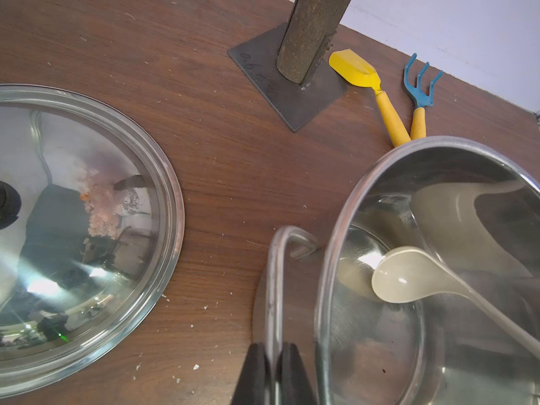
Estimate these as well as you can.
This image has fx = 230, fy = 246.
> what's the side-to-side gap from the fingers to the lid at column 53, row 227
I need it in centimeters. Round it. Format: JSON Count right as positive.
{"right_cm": -21}
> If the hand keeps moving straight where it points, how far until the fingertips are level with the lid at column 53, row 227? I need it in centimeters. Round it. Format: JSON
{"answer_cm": 13}
